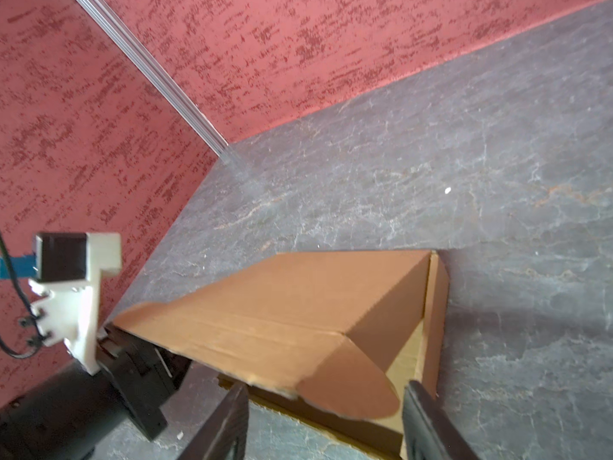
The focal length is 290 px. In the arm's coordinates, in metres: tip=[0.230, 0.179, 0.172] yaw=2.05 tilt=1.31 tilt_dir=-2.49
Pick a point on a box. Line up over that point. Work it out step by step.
Box: pixel (322, 328)
Where the gripper would land: (362, 422)
Error right in the image: about -0.017 m
Error up in the image: about 0.043 m
Image right, in the arm's axes = (cos(yaw), sin(yaw)) = (cos(2.05), sin(2.05)) = (-0.461, 0.887)
Image up, in the arm's axes = (-sin(yaw), cos(yaw)) = (-0.887, -0.461)
Move = error right * image right + error up * image up = -0.017 * (-0.461, 0.887) + 0.043 * (-0.887, -0.461) = (-0.030, -0.035) m
Goal = tip + move = (0.230, 0.179) + (-0.030, -0.035) = (0.200, 0.144) m
Length of the move = sqrt((-0.030)^2 + (-0.035)^2) = 0.046 m
Lined up already (within 0.02 m)? 0.046 >= 0.02, so no
